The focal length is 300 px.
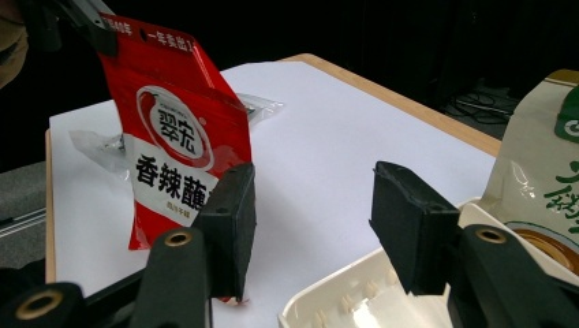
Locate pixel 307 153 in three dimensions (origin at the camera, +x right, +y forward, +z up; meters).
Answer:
(0.026, 0.413, 0.014)

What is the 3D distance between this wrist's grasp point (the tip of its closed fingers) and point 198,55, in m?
0.109

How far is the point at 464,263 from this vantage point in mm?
65

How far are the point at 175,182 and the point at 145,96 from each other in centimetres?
6.8

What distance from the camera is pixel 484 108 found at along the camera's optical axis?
5.690ft

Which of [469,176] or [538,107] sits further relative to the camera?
[469,176]

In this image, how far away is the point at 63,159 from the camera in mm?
429

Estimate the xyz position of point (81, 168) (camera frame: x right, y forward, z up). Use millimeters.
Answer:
(-289, 410, -7)

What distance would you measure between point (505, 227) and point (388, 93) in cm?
38.2

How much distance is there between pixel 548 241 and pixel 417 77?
4.989 ft

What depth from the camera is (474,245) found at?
6.4 centimetres

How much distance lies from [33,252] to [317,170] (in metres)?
1.276

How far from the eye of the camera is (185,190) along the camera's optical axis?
230 mm

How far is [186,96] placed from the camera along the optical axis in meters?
0.190

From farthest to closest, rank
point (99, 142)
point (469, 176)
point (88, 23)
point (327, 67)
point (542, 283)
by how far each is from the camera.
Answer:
point (327, 67)
point (99, 142)
point (469, 176)
point (88, 23)
point (542, 283)

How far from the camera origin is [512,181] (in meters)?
0.241

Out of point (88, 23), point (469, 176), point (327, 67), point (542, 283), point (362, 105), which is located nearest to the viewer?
point (542, 283)

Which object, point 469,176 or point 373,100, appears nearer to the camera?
point 469,176

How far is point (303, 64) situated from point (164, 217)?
508 millimetres

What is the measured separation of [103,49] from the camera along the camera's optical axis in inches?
8.06

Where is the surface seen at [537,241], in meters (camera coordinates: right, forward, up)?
(0.189, 0.225, -0.059)

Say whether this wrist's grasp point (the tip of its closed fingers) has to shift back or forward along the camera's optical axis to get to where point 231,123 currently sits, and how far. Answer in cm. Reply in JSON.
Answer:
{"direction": "forward", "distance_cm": 6.9}

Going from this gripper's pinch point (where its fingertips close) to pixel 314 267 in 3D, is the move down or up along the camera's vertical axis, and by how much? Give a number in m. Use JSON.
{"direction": "down", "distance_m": 0.091}

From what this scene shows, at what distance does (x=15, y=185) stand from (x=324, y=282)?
1.759 metres

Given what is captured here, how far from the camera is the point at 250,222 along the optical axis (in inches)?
3.43

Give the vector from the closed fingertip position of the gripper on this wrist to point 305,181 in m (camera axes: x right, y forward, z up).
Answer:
(0.011, 0.258, -0.015)

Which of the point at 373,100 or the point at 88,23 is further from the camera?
the point at 373,100
